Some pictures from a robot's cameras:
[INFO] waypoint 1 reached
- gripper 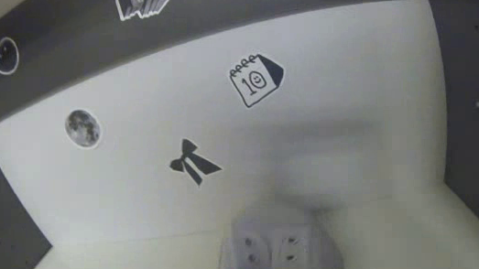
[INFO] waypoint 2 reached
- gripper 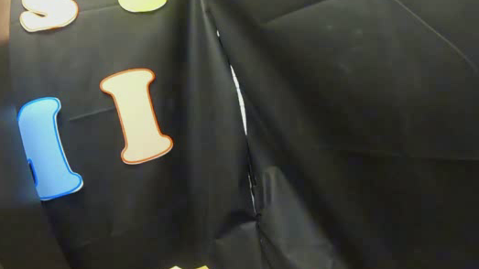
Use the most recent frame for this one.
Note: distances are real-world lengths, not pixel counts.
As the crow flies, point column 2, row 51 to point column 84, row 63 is 33.6 centimetres.
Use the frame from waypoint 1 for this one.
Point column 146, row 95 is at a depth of 23.9 centimetres.
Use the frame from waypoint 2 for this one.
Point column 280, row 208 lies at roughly 83.1 centimetres from the camera.
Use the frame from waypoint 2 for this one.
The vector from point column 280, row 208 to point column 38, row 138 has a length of 71.3 centimetres.
